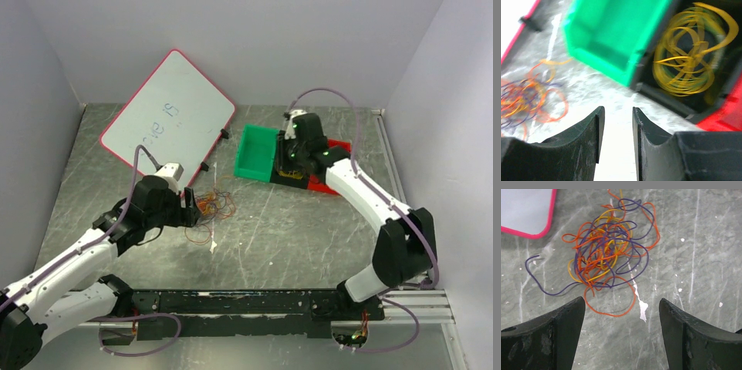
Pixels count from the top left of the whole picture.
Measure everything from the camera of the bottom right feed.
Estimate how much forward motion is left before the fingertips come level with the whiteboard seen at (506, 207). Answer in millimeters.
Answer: Something like 94mm.
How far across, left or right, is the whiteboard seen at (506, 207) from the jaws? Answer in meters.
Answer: 0.130m left, more or less.
